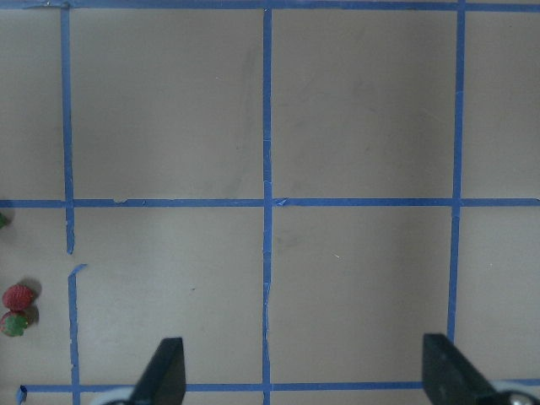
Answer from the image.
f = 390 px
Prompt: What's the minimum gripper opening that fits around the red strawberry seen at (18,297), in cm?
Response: approximately 3.0 centimetres

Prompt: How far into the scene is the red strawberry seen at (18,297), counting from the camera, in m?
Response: approximately 0.469 metres

